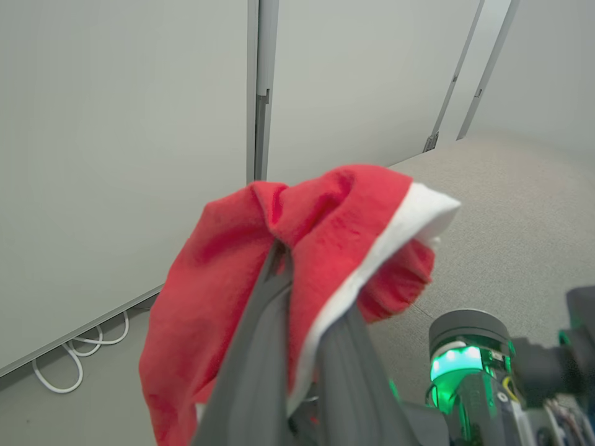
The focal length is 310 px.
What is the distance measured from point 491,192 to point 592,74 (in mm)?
791

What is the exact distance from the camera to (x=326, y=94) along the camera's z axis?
0.822 metres

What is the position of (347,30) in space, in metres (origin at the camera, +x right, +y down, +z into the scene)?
(0.127, -0.497, 0.753)

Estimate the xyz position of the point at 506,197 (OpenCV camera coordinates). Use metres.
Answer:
(0.457, -0.056, 0.643)

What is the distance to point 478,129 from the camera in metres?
1.346

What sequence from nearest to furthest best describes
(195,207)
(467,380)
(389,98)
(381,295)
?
(381,295) < (467,380) < (195,207) < (389,98)

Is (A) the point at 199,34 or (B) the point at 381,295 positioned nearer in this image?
(B) the point at 381,295

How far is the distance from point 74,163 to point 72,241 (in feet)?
0.484

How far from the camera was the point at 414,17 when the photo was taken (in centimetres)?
90.6

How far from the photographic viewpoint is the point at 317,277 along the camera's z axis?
72mm

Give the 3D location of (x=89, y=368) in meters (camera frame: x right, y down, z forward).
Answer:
(-0.442, 0.311, 0.651)

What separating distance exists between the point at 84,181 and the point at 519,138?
1.365 metres

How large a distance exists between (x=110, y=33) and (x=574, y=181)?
3.627ft

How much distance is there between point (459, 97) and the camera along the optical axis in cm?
136.7

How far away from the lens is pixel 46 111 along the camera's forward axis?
0.426 meters

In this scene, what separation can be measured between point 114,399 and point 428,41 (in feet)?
4.469

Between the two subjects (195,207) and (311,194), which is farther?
(195,207)

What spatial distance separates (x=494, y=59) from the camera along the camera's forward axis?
119.0 cm

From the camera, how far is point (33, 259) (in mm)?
509

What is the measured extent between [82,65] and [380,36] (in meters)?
0.764

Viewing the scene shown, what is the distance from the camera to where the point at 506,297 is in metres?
0.425

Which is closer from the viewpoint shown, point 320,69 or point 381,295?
point 381,295

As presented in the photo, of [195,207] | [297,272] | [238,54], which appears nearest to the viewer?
[297,272]
